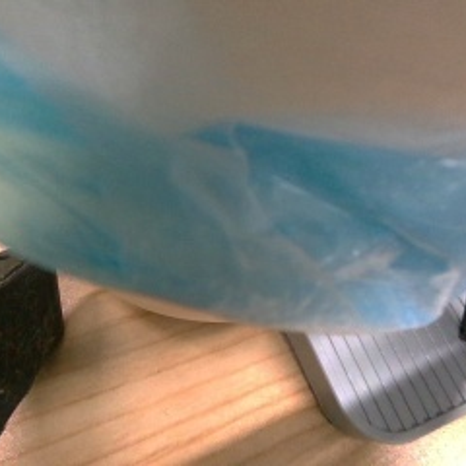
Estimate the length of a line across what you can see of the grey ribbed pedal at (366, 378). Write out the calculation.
Actual size ≈ 3.4 cm
Opposite edges: (316, 403), (456, 336)
Size in pixels = sqrt((456 - 316)^2 + (403 - 336)^2) = 155 px
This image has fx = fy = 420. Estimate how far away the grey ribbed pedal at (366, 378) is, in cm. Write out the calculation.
Depth = focal length * actual size / size in pixels = 420 * 3.4 / 155 = 9.2 cm
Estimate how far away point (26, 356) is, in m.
0.074
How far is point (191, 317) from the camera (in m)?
0.098
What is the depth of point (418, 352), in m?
0.094
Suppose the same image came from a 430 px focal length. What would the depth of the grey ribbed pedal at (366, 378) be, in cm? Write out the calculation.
Depth = focal length * actual size / size in pixels = 430 * 3.4 / 155 = 9.4 cm
